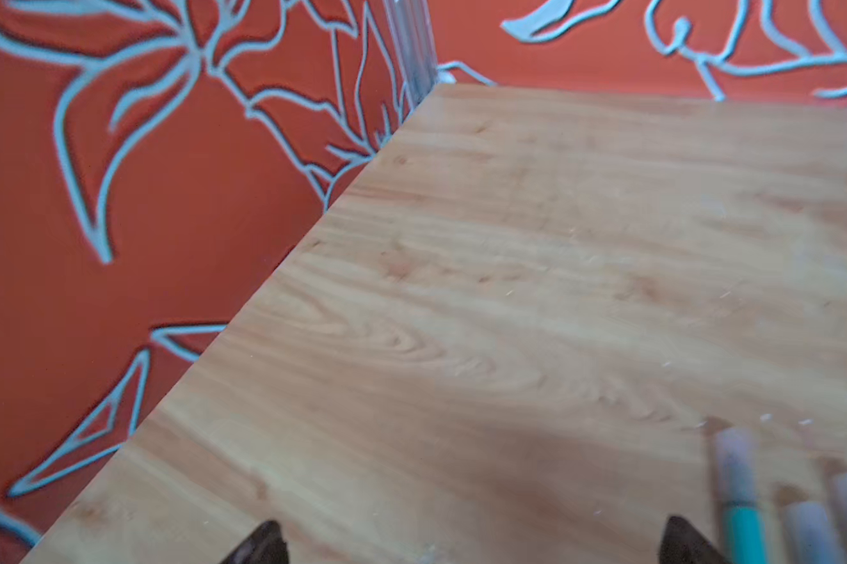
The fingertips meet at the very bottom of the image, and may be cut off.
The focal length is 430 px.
TCP lateral offset to the green pen at (734,448) ... right by 13.6cm
remaining stroke from the gripper tips to the green pen at (734,448) ... 9.8cm
